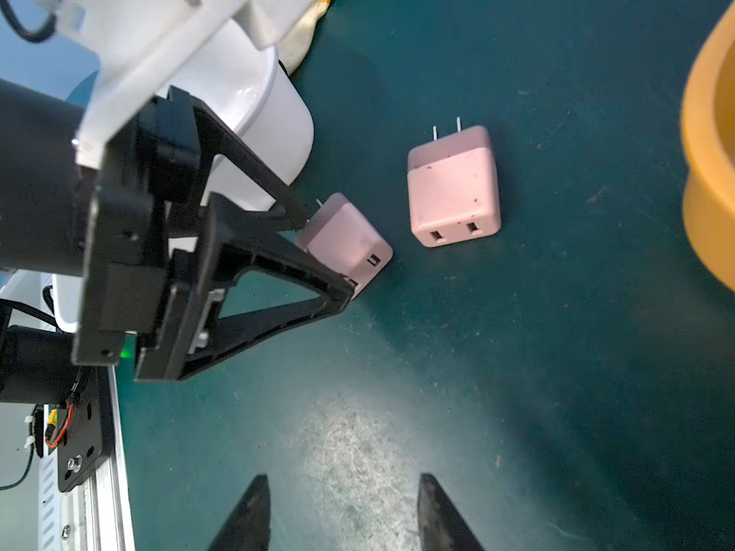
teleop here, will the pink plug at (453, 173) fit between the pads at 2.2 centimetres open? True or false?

False

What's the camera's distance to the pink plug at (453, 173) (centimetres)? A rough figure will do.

17 centimetres

